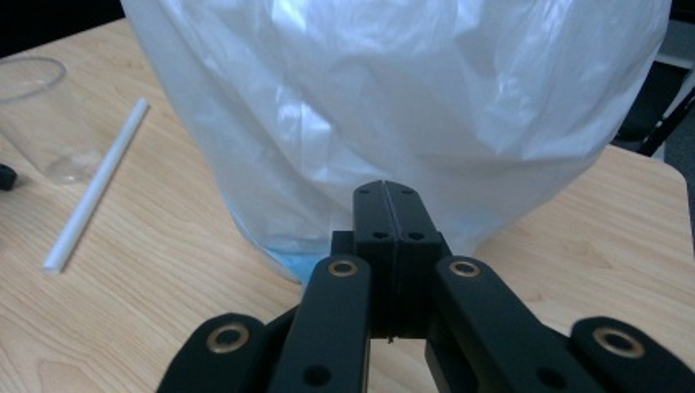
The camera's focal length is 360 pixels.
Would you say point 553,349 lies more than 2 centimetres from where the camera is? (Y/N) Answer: Y.
